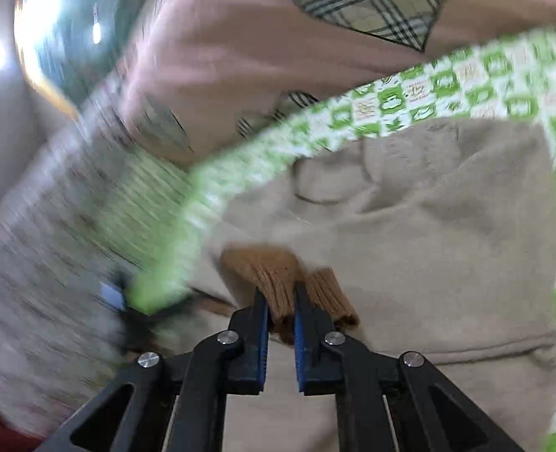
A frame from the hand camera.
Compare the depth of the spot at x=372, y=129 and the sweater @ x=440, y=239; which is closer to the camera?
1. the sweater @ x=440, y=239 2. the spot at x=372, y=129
1
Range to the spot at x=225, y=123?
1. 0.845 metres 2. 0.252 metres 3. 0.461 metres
3
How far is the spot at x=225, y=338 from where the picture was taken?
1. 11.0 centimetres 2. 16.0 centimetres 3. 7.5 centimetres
3
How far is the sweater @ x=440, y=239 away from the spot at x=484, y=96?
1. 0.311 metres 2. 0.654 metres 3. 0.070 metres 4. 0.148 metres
4
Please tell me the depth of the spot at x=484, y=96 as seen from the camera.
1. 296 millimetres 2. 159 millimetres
2
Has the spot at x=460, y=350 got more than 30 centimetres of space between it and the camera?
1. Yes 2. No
2
